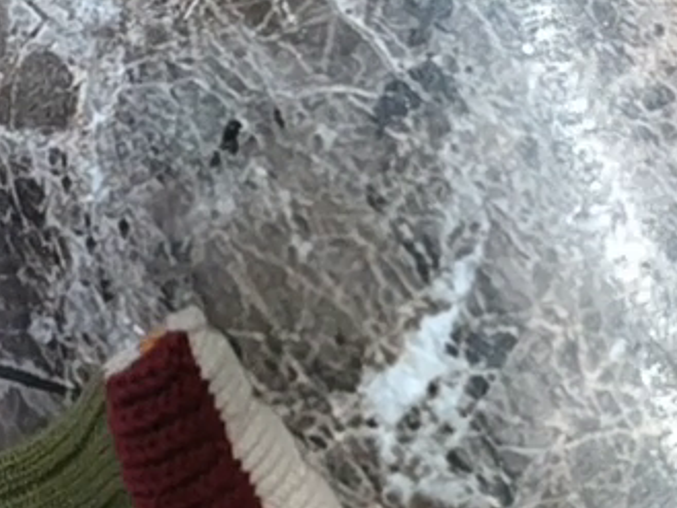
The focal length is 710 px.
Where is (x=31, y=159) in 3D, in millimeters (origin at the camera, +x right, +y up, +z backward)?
(-53, 17, -113)

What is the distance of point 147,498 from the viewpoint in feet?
0.314

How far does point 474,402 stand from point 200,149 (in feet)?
0.188

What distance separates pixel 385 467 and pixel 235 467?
0.074ft

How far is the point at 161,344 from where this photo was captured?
0.103 metres

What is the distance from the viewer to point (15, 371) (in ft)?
0.361

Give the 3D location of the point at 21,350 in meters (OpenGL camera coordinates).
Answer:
(-0.053, -0.016, -0.110)

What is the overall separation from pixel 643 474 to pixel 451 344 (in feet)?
0.119

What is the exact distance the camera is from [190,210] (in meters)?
0.109

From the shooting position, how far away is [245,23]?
111 mm

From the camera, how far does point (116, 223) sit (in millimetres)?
110

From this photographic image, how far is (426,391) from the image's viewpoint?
0.102 meters

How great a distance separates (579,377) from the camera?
100 millimetres

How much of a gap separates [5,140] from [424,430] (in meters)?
0.086

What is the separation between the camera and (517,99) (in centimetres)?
10.5

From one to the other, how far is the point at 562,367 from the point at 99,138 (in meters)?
0.082

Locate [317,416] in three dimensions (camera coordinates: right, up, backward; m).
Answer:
(-0.003, -0.024, -0.104)

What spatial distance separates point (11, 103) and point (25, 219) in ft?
0.071
